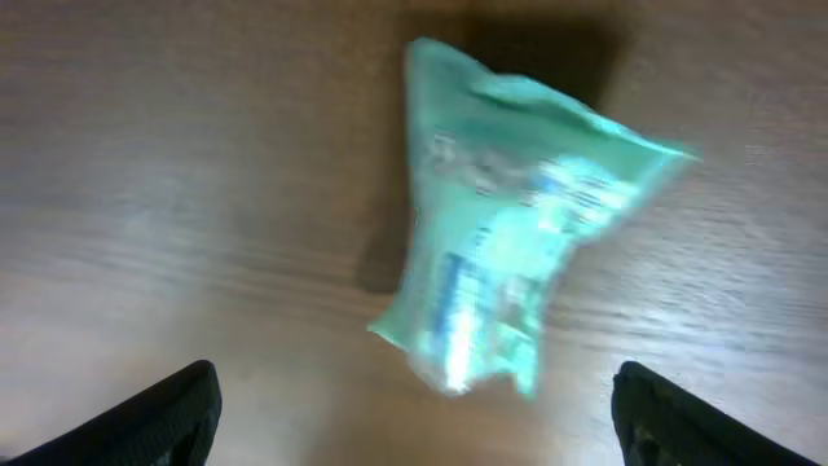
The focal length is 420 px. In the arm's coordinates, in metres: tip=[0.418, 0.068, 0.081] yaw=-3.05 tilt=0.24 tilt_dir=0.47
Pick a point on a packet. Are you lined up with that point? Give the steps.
Packet: at (519, 280)
Where the gripper would land: (440, 279)
Error right in the image ≈ 0.024 m
Error up in the image ≈ 0.001 m
Image right, in the arm's axes = (cos(yaw), sin(yaw)) = (cos(-3.05), sin(-3.05)) = (-0.996, -0.091)
Image up, in the arm's axes = (-sin(yaw), cos(yaw)) = (0.091, -0.996)
Move = error right · image right + error up · image up = 0.024 · (-0.996, -0.091) + 0.001 · (0.091, -0.996) = (-0.024, -0.003) m
Target = tip + move = (0.418, 0.068) + (-0.024, -0.003) = (0.394, 0.065) m
Distance to move = √((-0.024)² + (-0.003)²) = 0.024 m
Lined up (within 0.02 m)? 0.024 ≥ 0.02, so no
